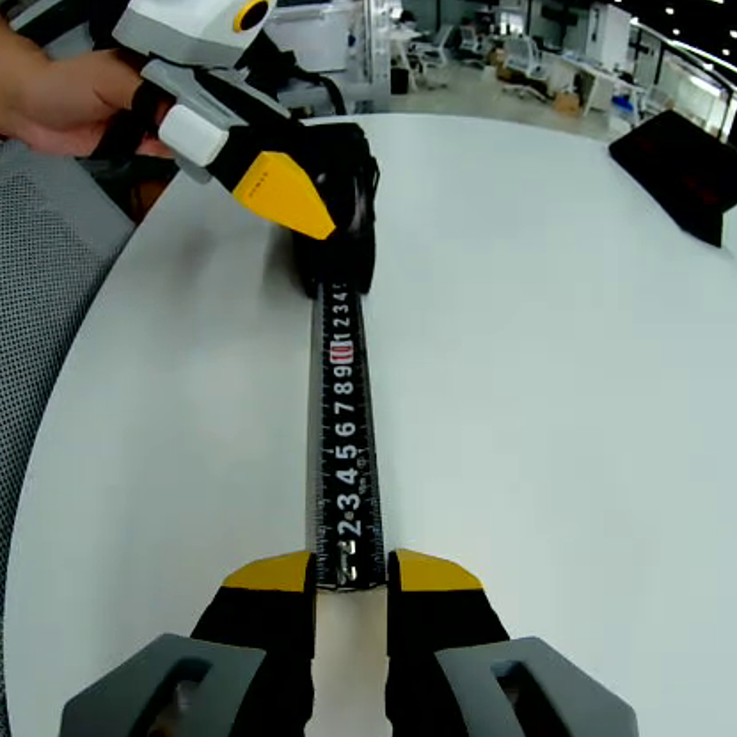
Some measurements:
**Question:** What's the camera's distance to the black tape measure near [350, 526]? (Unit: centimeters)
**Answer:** The camera is 12.1 cm from the black tape measure near [350, 526].

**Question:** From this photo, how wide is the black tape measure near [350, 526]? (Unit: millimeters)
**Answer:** Just about 21 mm.

